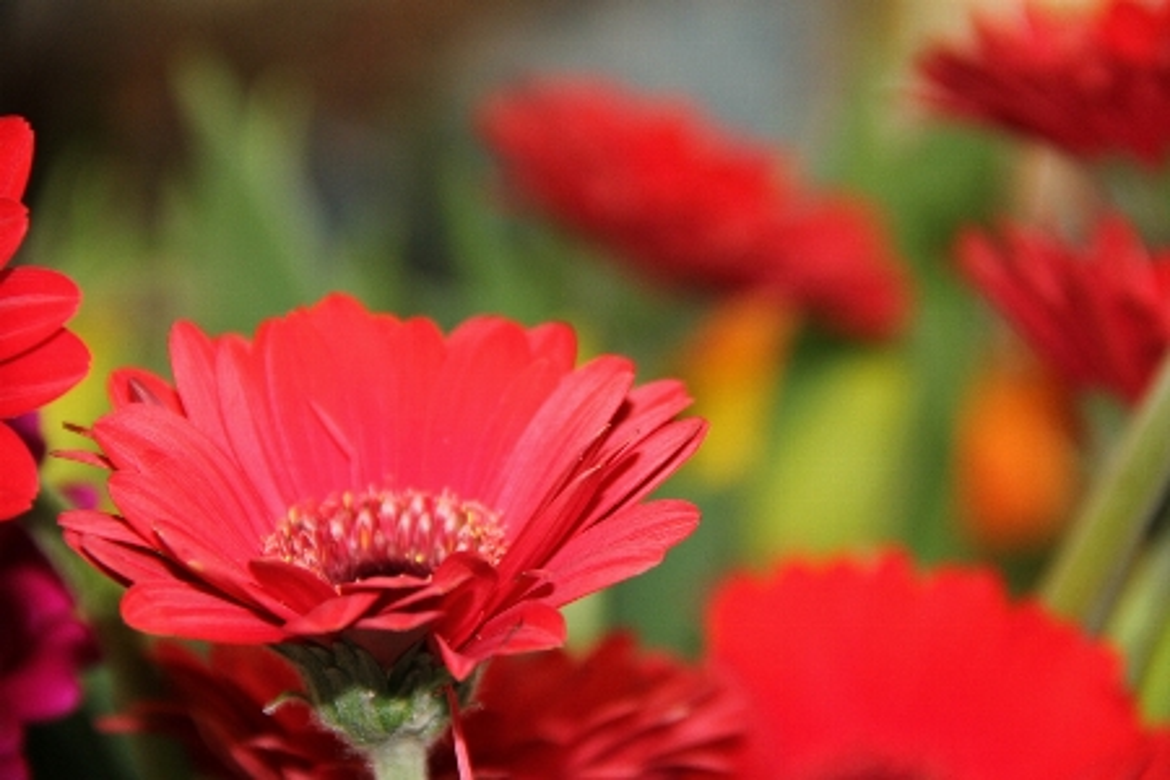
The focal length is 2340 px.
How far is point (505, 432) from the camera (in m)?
0.32
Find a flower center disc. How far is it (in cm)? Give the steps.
Pixel: (383, 534)
Edge pixels: (266, 539), (503, 529)
Size in the image = sqrt((503 - 266)**2 + (539 - 529)**2) = 237 px
Actual size ~ 3.3 cm
Distance = focal length * actual size / size in the image = 2340 * 3.3 / 237 = 32.6 cm
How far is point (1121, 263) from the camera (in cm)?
35.7
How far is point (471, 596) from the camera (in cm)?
28.8
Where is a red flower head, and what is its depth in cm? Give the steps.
Pixel: (380, 484)
Edge pixels: (63, 516), (698, 443)
Size in the image = sqrt((698 - 63)**2 + (516 - 443)**2) = 639 px
Actual size ~ 8.4 cm
Distance = focal length * actual size / size in the image = 2340 * 8.4 / 639 = 30.8 cm
